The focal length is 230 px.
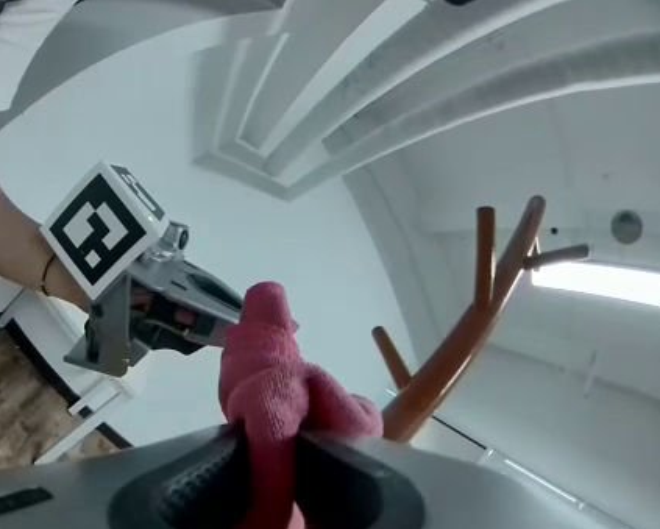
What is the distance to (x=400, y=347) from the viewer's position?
7.160 feet

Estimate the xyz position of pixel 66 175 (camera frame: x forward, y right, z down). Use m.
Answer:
(0.678, -1.204, -0.512)

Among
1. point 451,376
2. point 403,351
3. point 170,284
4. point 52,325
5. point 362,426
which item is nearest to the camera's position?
point 362,426

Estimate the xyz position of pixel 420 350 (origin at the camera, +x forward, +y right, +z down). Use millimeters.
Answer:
(2394, 984, 866)

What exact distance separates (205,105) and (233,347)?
117.2cm

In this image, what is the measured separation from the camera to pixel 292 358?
0.10 metres

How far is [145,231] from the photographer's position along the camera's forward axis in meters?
0.11

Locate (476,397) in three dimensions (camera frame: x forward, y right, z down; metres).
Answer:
(2.167, 1.627, 1.303)

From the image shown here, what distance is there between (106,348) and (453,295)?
303.0cm

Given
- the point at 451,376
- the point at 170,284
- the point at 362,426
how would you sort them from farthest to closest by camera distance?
the point at 451,376, the point at 170,284, the point at 362,426

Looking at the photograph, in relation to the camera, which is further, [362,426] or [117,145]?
[117,145]

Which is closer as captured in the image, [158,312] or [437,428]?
[158,312]

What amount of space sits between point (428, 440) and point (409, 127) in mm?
2937

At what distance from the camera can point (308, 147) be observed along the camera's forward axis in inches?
43.96

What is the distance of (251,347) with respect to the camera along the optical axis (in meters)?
0.10

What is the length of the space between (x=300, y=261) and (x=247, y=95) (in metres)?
0.98

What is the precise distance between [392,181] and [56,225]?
225.3 centimetres

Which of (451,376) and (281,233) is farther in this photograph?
(281,233)

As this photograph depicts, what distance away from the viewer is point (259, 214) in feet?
4.54

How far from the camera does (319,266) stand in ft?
5.33

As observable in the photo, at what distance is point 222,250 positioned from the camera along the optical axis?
1.24m

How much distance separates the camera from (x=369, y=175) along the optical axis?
1965 mm

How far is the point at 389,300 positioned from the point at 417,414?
1961mm
